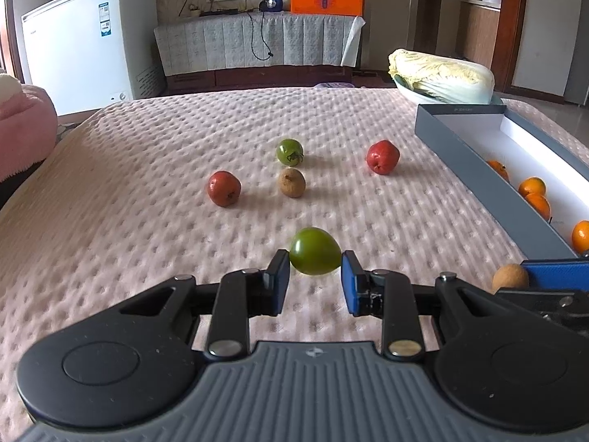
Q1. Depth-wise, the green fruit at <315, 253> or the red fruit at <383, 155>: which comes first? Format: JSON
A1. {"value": "green fruit"}

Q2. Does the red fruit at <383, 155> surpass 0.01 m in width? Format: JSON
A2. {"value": true}

